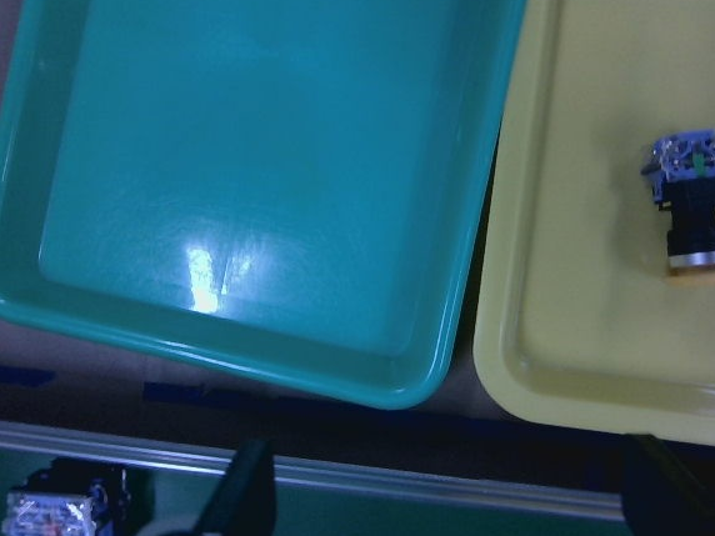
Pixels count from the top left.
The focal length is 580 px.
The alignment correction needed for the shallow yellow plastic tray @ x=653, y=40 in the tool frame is 12.0cm to the right and 14.6cm up.
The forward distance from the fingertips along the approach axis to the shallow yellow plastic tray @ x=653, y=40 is 16.2cm.
